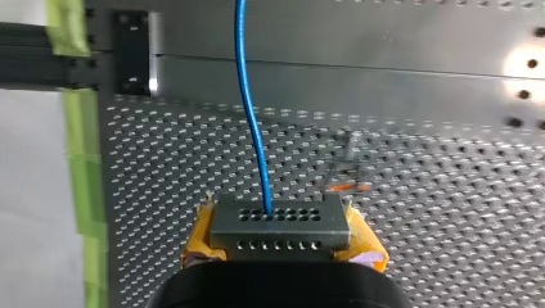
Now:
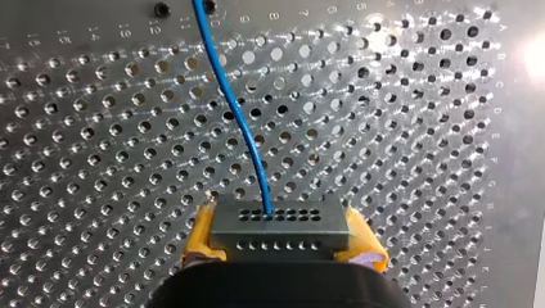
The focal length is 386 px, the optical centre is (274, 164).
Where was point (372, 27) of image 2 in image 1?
out of view
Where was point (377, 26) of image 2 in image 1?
out of view
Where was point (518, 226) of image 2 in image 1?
out of view
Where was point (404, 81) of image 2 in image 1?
out of view
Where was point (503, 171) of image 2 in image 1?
out of view
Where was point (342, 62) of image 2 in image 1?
out of view
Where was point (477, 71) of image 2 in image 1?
out of view
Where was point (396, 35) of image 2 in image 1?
out of view
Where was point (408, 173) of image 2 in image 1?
out of view
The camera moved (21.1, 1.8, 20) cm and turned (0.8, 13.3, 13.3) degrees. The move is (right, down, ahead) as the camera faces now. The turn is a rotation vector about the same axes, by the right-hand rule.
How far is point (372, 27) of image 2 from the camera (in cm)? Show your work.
In image 1: out of view, so can't triangulate
Depth by eye ≈ 27.1 cm
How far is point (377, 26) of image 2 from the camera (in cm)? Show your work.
In image 1: out of view, so can't triangulate
Depth by eye ≈ 27.1 cm
